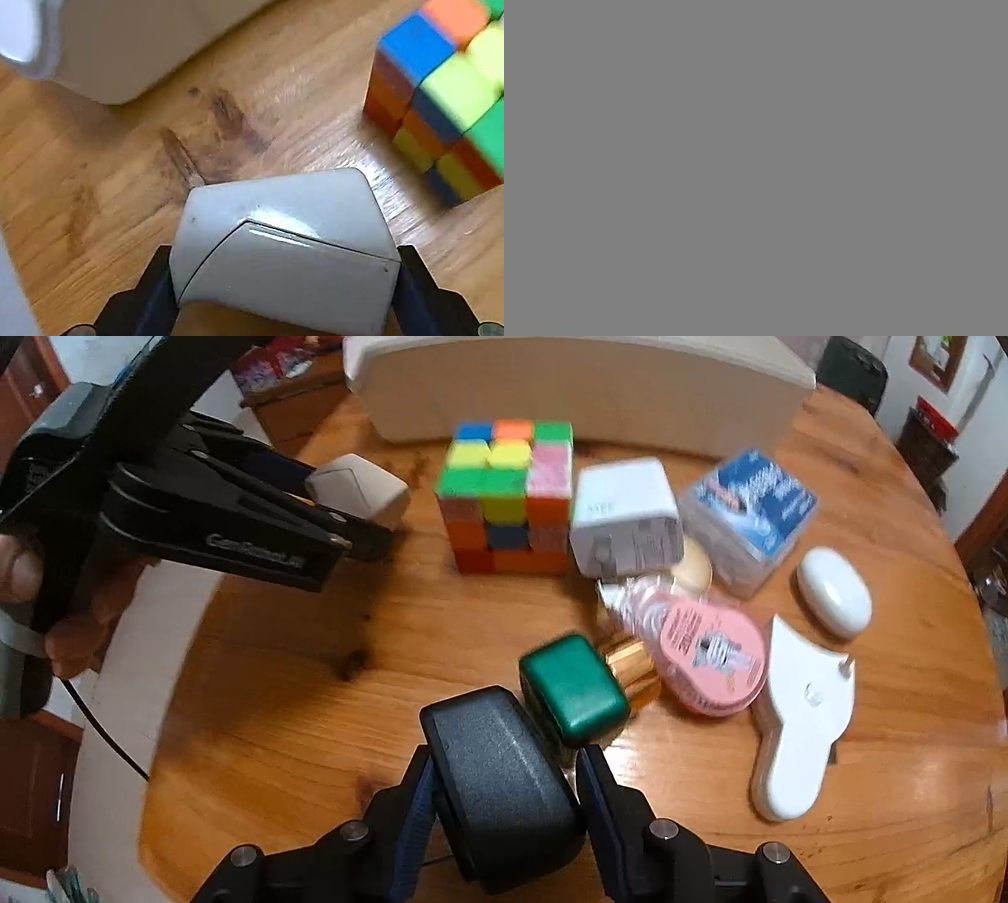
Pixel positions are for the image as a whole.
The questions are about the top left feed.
- The white case at (288, 249), length end to end?
- 2.3 inches
- Tell me the distance from the viewpoint to the table at (123, 184).
- 6.4 inches
- width of the white case at (288, 249)?
- 1.5 inches
